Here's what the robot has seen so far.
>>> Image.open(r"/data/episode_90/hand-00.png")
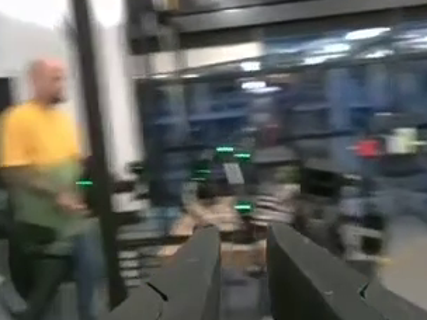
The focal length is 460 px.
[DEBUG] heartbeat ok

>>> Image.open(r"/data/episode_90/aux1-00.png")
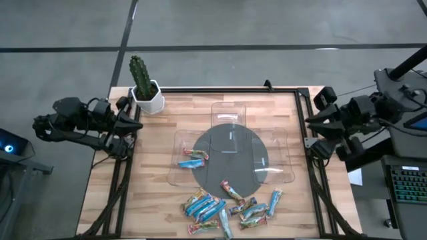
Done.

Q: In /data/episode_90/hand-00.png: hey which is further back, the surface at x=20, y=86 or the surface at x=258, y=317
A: surface at x=20, y=86
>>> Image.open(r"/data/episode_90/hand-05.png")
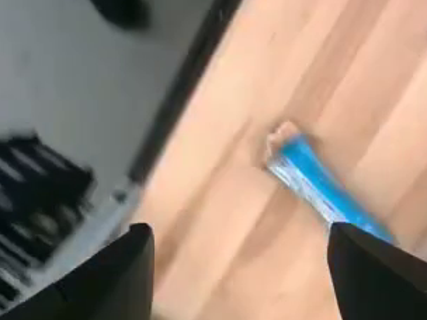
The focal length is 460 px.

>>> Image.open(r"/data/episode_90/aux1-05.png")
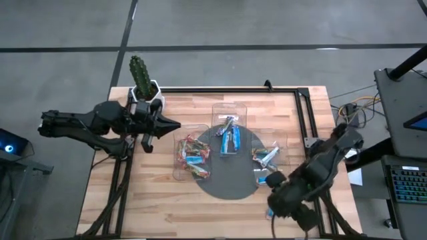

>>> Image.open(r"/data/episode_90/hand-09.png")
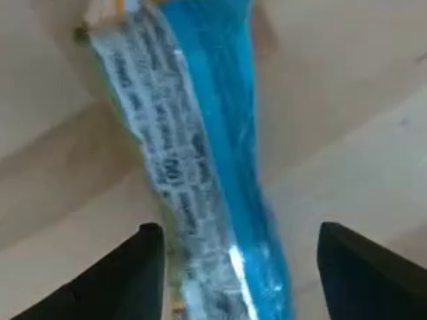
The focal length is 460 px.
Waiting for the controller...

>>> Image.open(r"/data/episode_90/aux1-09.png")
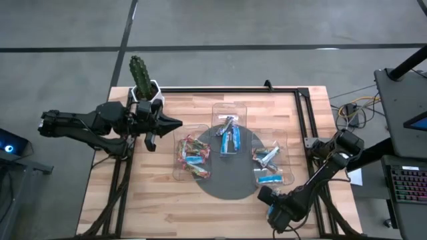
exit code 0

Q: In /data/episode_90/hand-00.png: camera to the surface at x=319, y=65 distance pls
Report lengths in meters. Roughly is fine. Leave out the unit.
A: 4.6
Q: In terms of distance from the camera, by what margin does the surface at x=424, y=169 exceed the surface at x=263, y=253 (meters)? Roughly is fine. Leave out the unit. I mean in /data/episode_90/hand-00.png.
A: 2.8
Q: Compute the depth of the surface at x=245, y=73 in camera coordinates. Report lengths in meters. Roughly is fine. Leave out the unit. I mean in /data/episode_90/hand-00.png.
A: 4.6
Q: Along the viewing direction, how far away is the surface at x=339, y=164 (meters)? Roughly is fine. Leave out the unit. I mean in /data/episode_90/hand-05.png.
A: 0.4
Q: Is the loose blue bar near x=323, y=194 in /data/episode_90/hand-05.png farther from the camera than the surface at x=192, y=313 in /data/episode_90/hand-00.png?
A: yes
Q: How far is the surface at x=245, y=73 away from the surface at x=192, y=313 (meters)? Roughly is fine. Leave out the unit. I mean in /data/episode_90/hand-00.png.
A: 4.7
